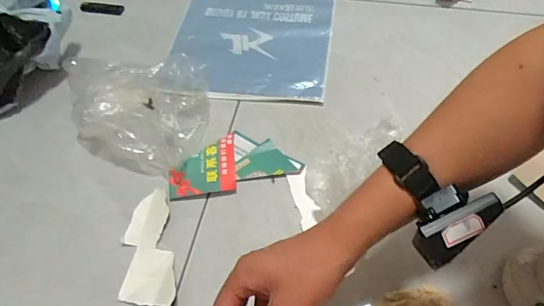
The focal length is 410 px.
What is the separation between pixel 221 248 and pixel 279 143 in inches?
6.19

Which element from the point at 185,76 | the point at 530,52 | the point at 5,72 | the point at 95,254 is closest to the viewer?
the point at 530,52

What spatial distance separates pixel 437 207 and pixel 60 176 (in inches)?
19.95

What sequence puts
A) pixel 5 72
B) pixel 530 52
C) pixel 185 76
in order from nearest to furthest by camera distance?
pixel 530 52 < pixel 185 76 < pixel 5 72

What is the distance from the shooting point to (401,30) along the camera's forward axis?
68.5 centimetres

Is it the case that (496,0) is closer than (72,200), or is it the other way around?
(72,200)

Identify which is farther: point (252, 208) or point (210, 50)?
point (210, 50)

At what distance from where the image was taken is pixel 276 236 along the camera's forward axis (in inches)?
20.79

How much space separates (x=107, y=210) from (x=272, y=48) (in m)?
0.348

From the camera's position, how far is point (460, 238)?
0.297m

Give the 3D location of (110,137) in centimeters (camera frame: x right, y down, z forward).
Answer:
(-21.9, -2.3, 58.3)

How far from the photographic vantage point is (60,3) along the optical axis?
2.607 ft

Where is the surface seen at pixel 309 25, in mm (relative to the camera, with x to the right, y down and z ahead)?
(67, -226, 701)

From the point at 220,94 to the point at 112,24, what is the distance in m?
0.281

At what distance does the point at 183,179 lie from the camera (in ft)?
1.827

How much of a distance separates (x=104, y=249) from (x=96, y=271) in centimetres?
2.6

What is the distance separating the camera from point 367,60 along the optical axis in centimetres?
65.5

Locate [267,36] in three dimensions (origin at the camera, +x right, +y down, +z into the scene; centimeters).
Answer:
(-0.7, -20.2, 69.4)

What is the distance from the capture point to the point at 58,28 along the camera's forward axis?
63.7 cm

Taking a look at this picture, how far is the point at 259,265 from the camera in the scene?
1.098ft

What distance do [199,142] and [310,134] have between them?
0.163 meters

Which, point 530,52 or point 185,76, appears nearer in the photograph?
point 530,52

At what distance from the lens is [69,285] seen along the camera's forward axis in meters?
0.518
